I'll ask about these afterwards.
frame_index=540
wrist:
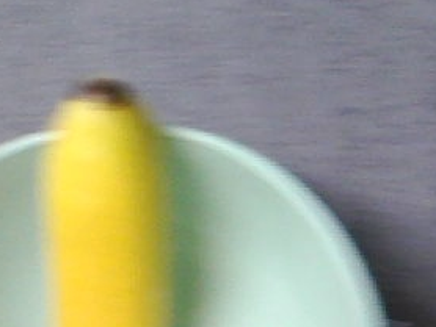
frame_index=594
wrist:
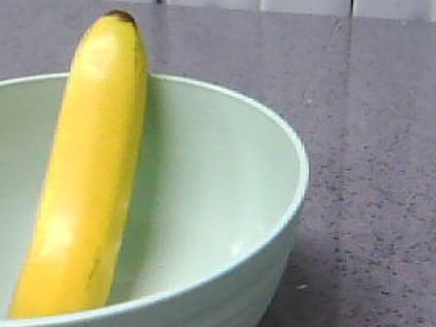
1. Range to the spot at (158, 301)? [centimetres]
23.7 cm.
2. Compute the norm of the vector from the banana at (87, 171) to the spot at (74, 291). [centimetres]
5.5 cm.
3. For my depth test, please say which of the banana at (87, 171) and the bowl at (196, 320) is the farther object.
The banana.
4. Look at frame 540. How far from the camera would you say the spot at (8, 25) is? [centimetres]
43.7 cm.
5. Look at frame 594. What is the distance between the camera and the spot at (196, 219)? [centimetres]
39.9 cm.
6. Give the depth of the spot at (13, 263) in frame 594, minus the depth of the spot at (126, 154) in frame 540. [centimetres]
14.8 cm.
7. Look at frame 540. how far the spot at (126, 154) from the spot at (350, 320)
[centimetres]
8.9 cm.
